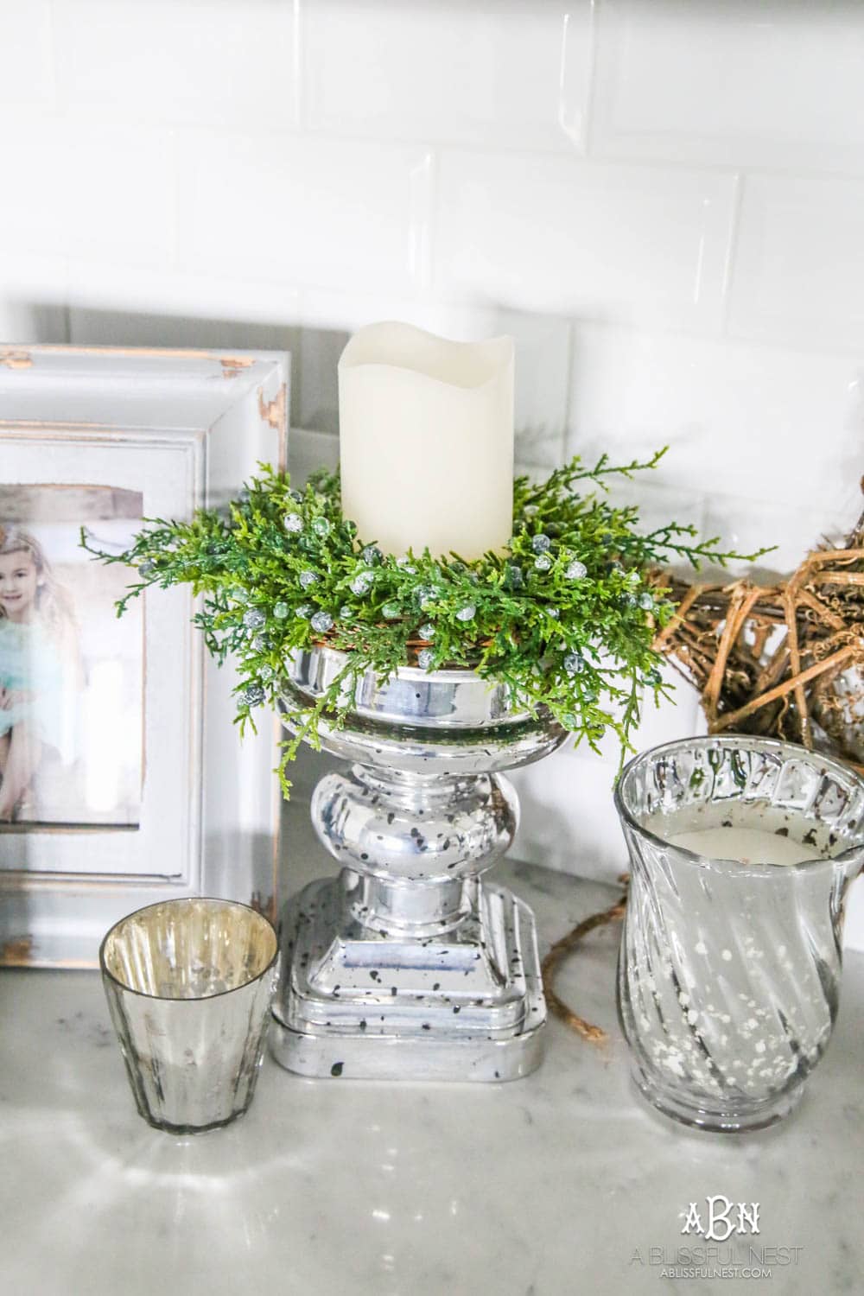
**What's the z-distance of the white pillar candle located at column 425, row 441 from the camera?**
72.5 cm

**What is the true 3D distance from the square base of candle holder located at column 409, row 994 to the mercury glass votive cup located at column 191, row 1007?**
10.9 cm

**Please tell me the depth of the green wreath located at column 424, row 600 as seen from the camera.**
70.1 cm

